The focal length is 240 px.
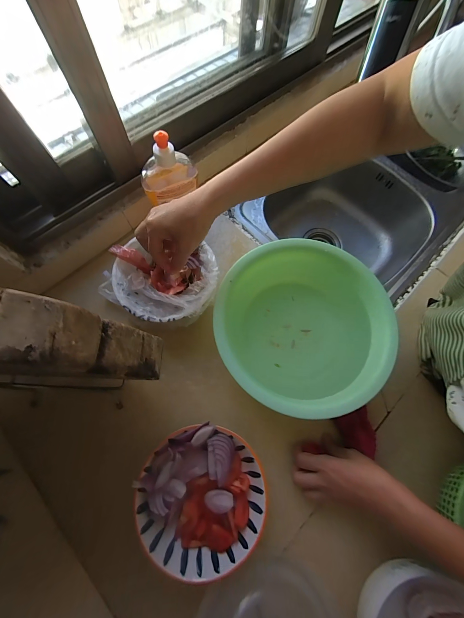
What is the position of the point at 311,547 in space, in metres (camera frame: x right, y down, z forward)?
(0.117, 0.350, 0.353)

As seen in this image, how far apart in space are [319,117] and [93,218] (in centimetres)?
39.5

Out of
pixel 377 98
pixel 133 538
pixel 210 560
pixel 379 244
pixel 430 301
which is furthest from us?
pixel 379 244

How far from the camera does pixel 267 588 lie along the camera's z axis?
31.4cm

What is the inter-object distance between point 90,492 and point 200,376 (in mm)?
242

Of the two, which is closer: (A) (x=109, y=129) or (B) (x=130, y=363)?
(B) (x=130, y=363)

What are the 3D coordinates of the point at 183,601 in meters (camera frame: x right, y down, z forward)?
(-0.070, 0.420, 0.346)

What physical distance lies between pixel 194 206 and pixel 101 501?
0.46 metres

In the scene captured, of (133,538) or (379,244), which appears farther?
(379,244)

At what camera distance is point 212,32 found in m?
0.68

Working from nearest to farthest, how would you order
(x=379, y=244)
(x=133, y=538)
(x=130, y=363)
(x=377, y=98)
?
1. (x=130, y=363)
2. (x=377, y=98)
3. (x=133, y=538)
4. (x=379, y=244)

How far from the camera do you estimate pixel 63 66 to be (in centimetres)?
29.0

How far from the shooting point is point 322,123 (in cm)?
26.1

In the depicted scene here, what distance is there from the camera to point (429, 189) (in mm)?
582

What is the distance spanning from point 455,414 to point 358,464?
13.3 cm

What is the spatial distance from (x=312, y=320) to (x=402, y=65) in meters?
0.33

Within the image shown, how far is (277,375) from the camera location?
0.39 metres

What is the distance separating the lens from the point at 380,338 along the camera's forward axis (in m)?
0.37

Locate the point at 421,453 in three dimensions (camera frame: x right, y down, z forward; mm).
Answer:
(309, 237, 394)

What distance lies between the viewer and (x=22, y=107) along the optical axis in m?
0.57

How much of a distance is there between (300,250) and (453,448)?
1.327ft

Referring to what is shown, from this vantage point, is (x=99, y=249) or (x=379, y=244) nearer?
(x=99, y=249)

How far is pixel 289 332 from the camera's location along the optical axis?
17.02 inches
